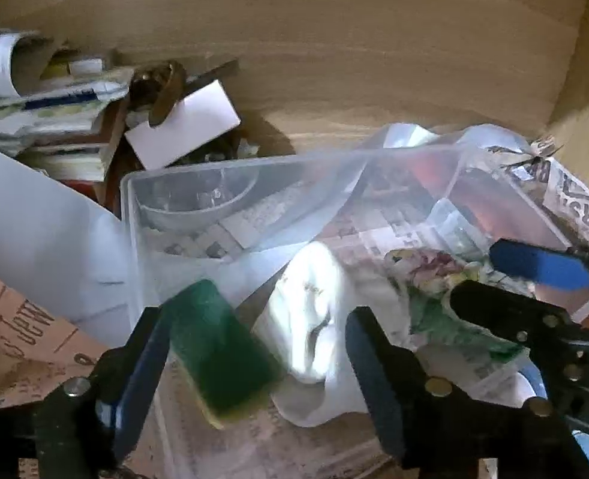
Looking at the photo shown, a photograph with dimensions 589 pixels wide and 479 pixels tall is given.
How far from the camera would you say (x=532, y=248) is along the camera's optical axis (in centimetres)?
15.8

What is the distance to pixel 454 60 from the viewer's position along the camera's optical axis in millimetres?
315

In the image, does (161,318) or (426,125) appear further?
(426,125)

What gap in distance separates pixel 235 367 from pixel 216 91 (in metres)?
0.166

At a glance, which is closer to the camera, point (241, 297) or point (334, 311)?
point (334, 311)

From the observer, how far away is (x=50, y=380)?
161mm

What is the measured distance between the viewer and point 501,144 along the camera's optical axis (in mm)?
405

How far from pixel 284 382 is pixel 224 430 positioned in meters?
0.051

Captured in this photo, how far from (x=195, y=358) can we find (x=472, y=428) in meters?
0.122

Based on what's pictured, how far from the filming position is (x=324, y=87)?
30.7cm

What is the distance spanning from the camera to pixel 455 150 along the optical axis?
10.25 inches

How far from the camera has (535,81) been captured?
35.2 centimetres

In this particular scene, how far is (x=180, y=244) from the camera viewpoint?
0.781 feet

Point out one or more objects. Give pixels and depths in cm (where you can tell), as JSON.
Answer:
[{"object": "green-and-yellow sponge", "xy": [227, 351], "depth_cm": 15.7}, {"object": "white cloth", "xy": [312, 314], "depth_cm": 15.0}, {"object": "wooden wall", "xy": [319, 44], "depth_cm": 27.7}, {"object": "clear plastic bin", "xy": [162, 266]}]

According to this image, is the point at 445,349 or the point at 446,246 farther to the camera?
the point at 446,246

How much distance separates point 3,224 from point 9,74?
7.6cm

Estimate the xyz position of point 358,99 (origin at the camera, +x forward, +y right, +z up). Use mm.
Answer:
(325, 62, 129)

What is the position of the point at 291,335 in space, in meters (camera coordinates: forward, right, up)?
(0.153, -0.001, -0.041)
